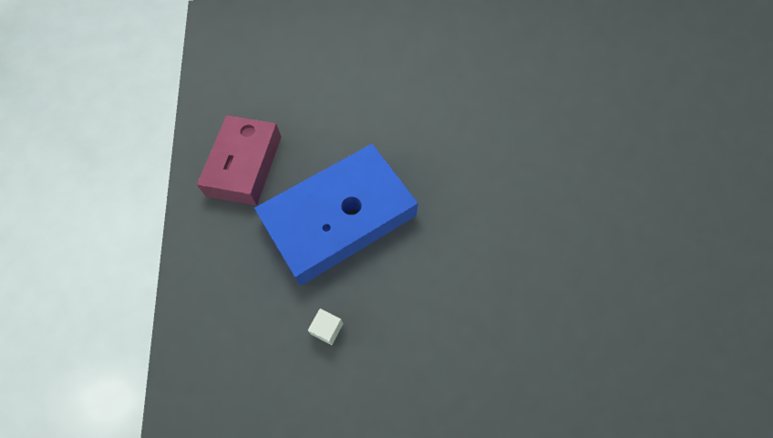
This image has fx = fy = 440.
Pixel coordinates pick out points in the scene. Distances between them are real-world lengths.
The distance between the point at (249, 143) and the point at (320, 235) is 179 mm.
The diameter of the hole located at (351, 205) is 27 mm.
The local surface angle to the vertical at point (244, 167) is 90 degrees.
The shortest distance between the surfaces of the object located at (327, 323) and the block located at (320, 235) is 47 mm.
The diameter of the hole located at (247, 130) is 21 mm.
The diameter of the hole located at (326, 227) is 11 mm.
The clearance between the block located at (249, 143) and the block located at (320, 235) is 23 mm.
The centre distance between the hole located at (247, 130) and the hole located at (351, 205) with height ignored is 194 mm.
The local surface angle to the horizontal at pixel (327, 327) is 0 degrees.
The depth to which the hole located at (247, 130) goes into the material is 7 mm.
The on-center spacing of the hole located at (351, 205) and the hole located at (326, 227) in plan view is 44 mm.
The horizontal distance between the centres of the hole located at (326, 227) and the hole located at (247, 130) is 195 mm.
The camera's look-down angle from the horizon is 65 degrees.
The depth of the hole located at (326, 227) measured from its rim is 9 mm.
